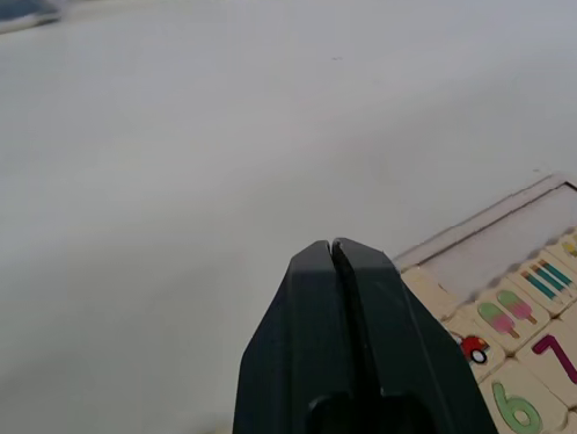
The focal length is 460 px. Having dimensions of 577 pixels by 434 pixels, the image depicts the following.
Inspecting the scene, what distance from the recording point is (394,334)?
0.219 ft

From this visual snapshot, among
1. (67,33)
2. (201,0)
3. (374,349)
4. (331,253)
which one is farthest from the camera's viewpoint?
(201,0)

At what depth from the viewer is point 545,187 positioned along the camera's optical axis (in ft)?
0.93

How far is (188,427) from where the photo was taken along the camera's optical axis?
0.15 metres

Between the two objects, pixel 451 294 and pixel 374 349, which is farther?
pixel 451 294

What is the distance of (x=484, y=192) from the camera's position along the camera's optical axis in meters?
0.27

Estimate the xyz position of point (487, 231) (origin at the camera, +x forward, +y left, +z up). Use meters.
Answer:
(0.245, -0.107, -0.008)

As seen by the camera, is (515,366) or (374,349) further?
(515,366)

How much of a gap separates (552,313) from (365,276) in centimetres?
17.2

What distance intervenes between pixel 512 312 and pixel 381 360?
0.17 meters

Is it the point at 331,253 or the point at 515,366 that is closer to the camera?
the point at 331,253

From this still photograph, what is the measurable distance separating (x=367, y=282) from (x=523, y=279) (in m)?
0.18

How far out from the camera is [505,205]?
0.26m

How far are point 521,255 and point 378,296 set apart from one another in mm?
192

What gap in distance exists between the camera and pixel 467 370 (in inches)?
2.57

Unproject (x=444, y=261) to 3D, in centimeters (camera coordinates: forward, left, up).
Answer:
(22.4, -7.6, -2.2)

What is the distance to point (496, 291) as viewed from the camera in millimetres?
213

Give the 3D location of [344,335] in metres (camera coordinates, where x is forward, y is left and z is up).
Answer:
(0.066, -0.008, -0.017)

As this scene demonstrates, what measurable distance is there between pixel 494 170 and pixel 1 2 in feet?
1.20

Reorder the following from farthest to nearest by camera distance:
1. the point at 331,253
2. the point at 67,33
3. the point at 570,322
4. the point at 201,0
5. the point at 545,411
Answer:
the point at 201,0, the point at 67,33, the point at 570,322, the point at 545,411, the point at 331,253

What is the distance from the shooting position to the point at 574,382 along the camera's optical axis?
0.18m

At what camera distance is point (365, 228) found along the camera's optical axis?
0.776 ft

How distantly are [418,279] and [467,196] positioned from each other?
81 mm
